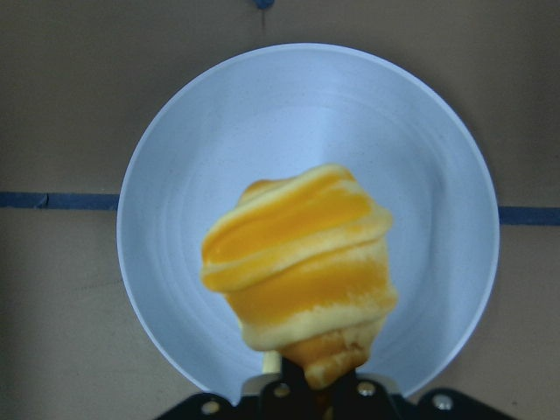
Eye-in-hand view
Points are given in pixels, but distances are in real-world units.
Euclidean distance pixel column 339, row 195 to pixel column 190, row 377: 0.165 meters
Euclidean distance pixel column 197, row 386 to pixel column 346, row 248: 0.164 meters
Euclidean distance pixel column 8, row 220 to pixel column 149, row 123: 0.111 meters
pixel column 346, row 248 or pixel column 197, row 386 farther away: Pixel column 197, row 386
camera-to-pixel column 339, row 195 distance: 0.122 meters
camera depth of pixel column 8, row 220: 0.255 meters
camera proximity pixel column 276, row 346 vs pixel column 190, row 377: Pixel column 276, row 346
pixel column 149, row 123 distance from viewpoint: 0.241 meters
